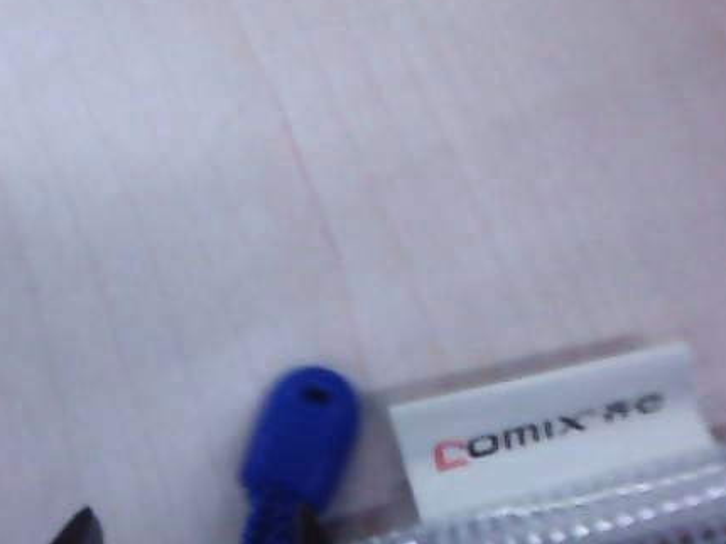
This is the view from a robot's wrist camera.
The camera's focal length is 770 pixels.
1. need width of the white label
1.7 centimetres
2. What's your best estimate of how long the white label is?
4.3 centimetres
